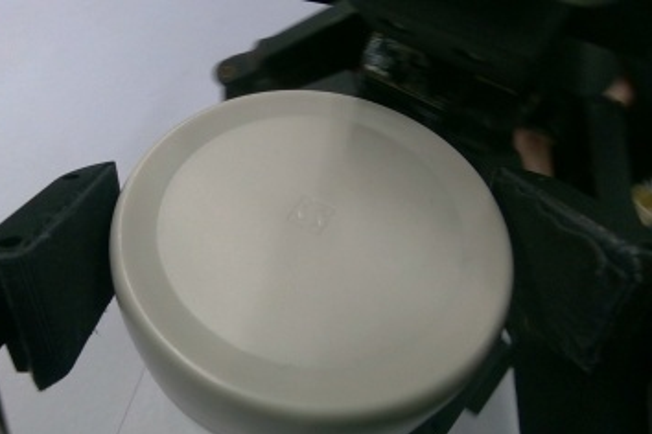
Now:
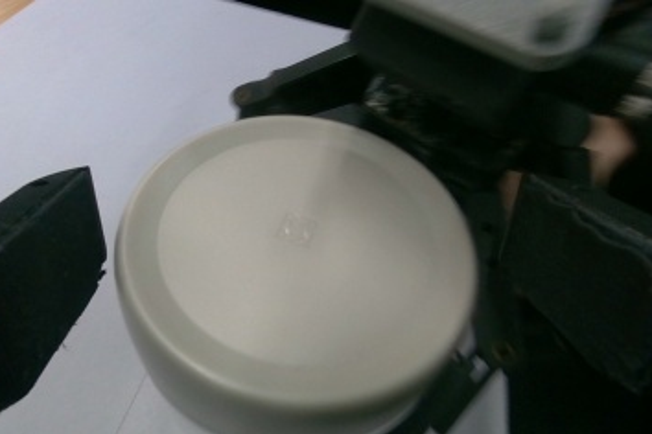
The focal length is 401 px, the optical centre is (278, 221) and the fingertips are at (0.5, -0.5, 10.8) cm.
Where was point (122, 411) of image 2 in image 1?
[124, 405]
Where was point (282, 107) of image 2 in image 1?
[269, 81]
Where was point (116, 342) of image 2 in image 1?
[111, 337]
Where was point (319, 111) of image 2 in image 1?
[308, 82]
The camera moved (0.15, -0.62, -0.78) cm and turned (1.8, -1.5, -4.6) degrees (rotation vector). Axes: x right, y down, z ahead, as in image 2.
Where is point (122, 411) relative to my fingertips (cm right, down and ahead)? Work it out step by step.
Same point in image 1: (124, 405)
Lens distortion: small
Without the rotation = (124, 405) rotated by (-1.8, 1.5, 4.6) degrees = (119, 406)
Shift in y = 406 - 411 = -5 px, too small to triangulate
Depth by eye ≈ 21.2 cm
Right of the camera ≈ -8.3 cm
Down from the camera ≈ 10.2 cm
From the fingertips = (right, down, depth) - fingertips = (-8.3, 10.2, 21.2) - (0.5, -0.5, 10.8) = (-8.8, 10.7, 10.4) cm
Between the fingers? no
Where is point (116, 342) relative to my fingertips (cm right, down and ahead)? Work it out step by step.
Same point in image 1: (111, 337)
Lens distortion: small
Without the rotation = (111, 337) rotated by (-1.8, 1.5, 4.6) degrees = (113, 336)
Shift in y = 336 - 342 = -6 px, too small to triangulate
Depth by eye ≈ 23.3 cm
Right of the camera = (x - centre x) · depth / focal length = (116 - 278) · 23.3 / 401 = -9.4 cm
Down from the camera = (y - centre y) · depth / focal length = (342 - 221) · 23.3 / 401 = 7.0 cm
From the fingertips = (right, down, depth) - fingertips = (-9.4, 7.0, 23.3) - (0.5, -0.5, 10.8) = (-9.9, 7.5, 12.5) cm
Between the fingers? no
